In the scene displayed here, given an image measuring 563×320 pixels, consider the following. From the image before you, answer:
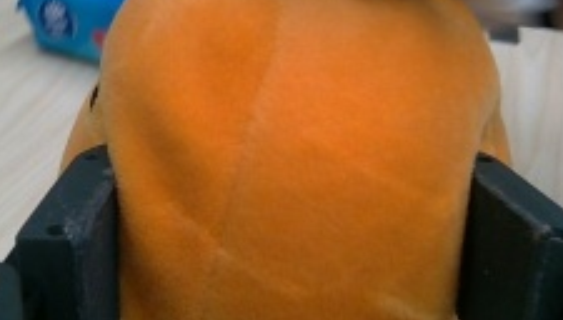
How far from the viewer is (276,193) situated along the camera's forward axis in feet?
0.252

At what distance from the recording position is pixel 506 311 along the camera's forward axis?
80 millimetres

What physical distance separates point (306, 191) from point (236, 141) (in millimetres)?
12

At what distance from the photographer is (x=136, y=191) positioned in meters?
0.081

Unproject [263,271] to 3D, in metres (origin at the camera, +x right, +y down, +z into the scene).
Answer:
(-0.003, 0.015, 0.076)

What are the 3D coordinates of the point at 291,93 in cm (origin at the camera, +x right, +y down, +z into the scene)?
(0.1, -1.0, 7.9)

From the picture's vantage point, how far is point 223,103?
7.9cm

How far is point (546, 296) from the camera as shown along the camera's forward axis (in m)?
0.074

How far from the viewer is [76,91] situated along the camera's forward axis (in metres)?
0.339

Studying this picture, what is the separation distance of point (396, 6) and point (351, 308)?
0.046 m

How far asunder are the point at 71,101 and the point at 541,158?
27.6 centimetres

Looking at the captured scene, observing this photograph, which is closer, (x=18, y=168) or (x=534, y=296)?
(x=534, y=296)

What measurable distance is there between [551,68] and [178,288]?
1.257 ft

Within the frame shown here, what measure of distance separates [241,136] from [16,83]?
31.7 cm

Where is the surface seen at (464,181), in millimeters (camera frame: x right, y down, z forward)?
(28, 3, 87)

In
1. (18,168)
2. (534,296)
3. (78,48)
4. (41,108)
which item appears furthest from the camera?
(78,48)

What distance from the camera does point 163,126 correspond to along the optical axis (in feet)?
0.264

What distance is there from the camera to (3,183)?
0.875 ft

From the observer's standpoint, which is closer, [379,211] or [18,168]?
[379,211]

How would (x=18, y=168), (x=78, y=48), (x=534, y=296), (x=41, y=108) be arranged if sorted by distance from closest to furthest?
1. (x=534, y=296)
2. (x=18, y=168)
3. (x=41, y=108)
4. (x=78, y=48)

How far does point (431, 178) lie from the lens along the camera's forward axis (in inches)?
3.23

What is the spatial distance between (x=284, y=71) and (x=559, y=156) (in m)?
0.278

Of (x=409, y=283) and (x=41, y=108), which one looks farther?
(x=41, y=108)
